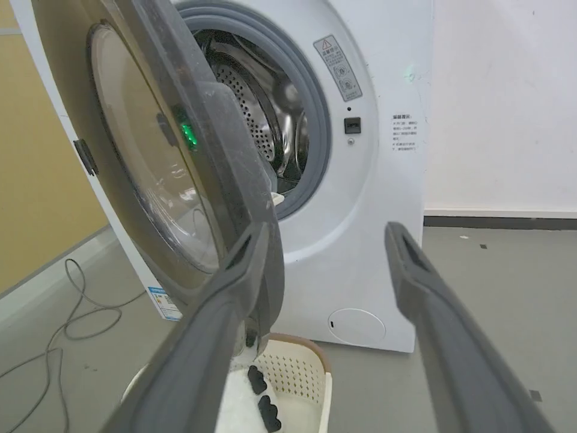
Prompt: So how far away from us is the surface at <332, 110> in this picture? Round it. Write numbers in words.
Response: Thirty-nine centimetres

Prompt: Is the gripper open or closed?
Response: It is open.

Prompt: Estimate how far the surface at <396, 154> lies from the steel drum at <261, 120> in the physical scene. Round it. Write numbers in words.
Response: Fifty-five centimetres

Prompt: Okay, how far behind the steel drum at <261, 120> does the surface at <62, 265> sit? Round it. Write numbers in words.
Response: Twenty-five centimetres

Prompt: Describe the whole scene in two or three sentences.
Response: A white front-loading washing machine stands on a grey floor with its round door swung open, showing a shiny metal drum inside. Below the door is a cream-coloured basket holding something white and some dark objects, and a thin cable lies on the floor to the left. Two grey gripper fingers reach in from the bottom of the view.

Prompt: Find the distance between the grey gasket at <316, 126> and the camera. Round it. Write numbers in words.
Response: Forty-one centimetres

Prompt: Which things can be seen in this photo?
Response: A white washing machine with its door open, a cream basket with white and dark items in it, a cable on the floor, and two grey gripper fingers are in view.

